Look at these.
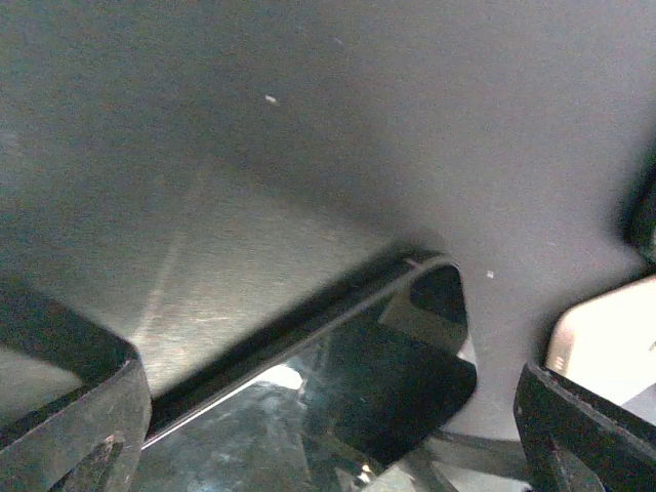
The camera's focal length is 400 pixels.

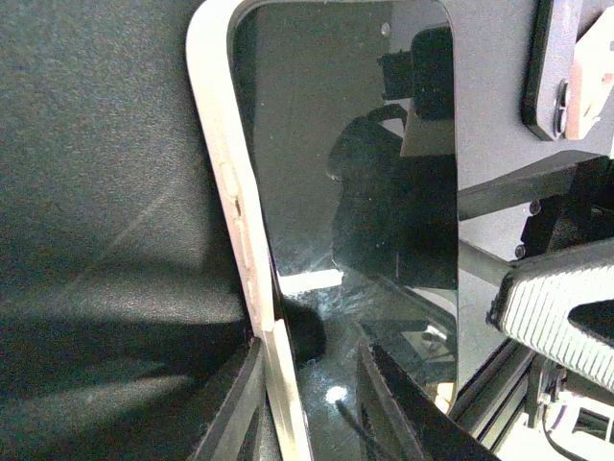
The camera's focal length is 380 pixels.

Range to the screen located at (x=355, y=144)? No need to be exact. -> 92mm.
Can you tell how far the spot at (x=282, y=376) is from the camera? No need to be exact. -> 90mm.
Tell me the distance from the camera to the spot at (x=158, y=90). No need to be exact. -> 70mm.
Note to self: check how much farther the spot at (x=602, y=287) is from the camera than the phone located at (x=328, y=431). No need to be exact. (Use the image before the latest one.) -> 72mm.
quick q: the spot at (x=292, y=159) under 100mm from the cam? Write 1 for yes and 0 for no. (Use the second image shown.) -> 1
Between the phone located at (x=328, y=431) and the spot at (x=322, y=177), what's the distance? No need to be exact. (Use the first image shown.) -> 79mm.
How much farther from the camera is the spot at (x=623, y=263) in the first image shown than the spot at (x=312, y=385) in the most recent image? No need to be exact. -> 106mm.
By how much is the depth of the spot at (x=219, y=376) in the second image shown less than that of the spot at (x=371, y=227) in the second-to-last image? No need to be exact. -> 42mm.
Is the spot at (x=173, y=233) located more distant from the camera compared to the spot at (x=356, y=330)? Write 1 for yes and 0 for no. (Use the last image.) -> 0
